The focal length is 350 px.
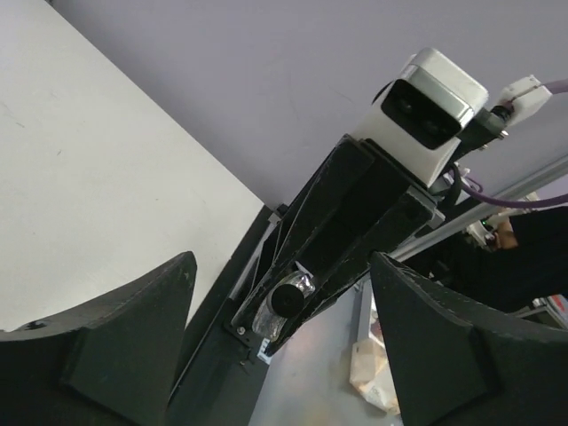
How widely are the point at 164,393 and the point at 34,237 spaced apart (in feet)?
1.61

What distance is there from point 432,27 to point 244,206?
1.696 ft

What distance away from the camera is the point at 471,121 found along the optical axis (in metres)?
0.18

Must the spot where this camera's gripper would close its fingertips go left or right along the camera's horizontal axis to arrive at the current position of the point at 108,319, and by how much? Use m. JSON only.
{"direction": "left", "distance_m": 0.038}

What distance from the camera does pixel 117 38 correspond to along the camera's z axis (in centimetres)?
79.0

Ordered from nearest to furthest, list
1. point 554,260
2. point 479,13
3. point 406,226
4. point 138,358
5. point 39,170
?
point 138,358 → point 406,226 → point 39,170 → point 479,13 → point 554,260

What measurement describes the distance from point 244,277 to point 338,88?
1.417ft

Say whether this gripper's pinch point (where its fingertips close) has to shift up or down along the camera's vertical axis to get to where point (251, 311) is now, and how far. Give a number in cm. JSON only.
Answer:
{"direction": "down", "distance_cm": 3.6}

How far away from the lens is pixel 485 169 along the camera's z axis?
0.73 m

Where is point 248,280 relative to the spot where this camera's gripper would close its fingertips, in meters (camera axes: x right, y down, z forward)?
(-0.072, 0.107, 0.546)

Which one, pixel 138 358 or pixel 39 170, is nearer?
pixel 138 358

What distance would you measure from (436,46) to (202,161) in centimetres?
52.9

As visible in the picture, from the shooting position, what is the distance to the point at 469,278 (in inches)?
75.02

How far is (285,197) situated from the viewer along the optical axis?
2.969 ft

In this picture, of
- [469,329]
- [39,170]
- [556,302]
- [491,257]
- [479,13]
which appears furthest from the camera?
[556,302]

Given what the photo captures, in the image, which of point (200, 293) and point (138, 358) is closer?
point (138, 358)

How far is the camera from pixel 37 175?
1.755 ft

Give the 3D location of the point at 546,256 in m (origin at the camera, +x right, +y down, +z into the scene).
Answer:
(1.243, 0.179, 1.643)

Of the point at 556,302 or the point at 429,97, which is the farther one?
the point at 556,302

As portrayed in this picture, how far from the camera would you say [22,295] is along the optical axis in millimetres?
443

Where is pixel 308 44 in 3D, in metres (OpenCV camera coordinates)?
(0.045, -0.345, 0.689)

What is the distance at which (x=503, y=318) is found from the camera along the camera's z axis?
8.0 cm

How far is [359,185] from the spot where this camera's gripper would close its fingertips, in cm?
9.1

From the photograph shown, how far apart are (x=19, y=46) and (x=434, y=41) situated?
0.76 m

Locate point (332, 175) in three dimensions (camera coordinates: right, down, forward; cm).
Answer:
(2.8, -2.6, 20.7)

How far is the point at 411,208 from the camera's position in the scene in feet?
0.65

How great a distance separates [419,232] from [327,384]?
0.58 metres
